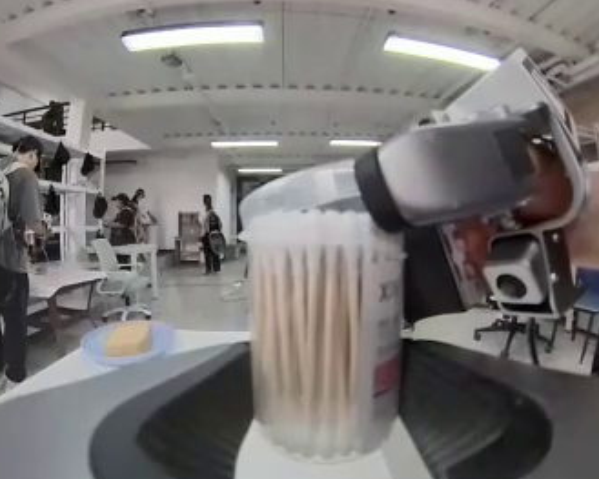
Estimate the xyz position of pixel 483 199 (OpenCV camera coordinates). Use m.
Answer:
(0.063, -0.013, 0.081)

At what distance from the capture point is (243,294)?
3.885 metres

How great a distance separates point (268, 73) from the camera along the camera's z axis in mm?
2991

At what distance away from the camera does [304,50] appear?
249.3 cm

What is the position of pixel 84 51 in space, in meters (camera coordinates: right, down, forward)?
(-2.375, -1.951, 2.137)

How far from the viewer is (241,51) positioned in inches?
98.76

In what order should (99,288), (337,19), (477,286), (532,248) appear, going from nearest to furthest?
(532,248)
(477,286)
(337,19)
(99,288)

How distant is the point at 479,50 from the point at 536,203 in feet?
10.949

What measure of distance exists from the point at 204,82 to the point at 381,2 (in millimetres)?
2511

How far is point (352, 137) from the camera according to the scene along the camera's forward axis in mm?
4782

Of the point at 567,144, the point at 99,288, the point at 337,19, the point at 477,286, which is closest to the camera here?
the point at 567,144

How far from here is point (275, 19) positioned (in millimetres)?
1999

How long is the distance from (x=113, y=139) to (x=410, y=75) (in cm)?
543.7

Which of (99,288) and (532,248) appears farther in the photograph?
(99,288)

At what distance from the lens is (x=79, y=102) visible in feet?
9.216

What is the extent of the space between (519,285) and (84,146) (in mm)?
4297

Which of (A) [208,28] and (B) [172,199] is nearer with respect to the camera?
(A) [208,28]

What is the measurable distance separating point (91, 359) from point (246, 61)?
3.153 meters

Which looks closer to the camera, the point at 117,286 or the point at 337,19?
the point at 337,19

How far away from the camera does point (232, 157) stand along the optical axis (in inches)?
199.84

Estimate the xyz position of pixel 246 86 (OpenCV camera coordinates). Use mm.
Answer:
(-734, -2042, 3314)

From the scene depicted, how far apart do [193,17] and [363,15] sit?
1.519 m

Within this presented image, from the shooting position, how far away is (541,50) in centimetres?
181.8
